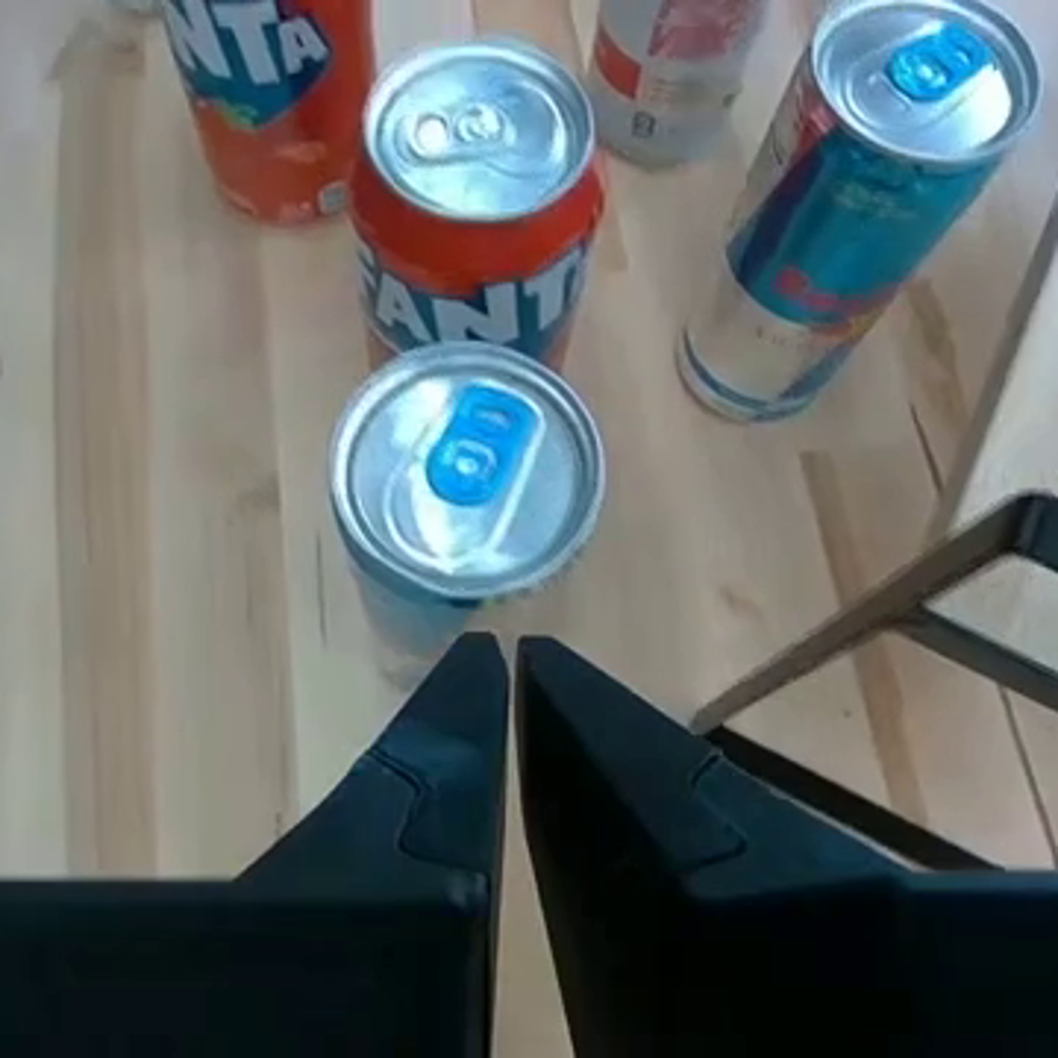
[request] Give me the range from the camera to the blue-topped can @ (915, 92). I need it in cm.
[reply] about 21.3 centimeters
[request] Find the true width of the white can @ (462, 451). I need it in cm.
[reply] about 5.3 centimeters
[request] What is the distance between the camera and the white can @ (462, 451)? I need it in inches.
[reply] about 7.2 inches
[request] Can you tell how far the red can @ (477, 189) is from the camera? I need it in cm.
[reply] about 21.7 centimeters
